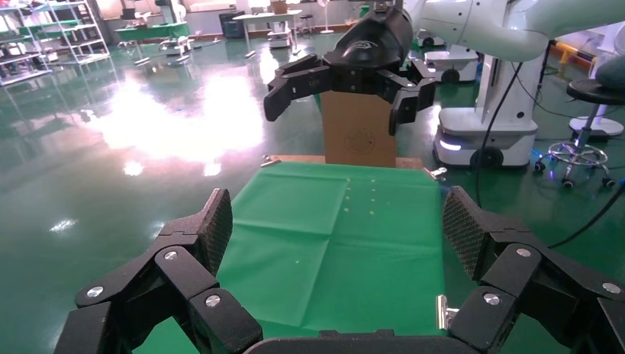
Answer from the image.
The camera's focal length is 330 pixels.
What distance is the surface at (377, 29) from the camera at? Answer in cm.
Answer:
approx. 32.9 centimetres
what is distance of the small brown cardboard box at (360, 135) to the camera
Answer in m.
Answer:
approx. 1.794 metres
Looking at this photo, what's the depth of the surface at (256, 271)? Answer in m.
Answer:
approx. 0.701 metres
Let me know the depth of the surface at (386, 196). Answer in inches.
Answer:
approx. 37.1 inches
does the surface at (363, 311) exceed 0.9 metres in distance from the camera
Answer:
no
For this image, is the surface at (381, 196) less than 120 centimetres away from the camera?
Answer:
yes
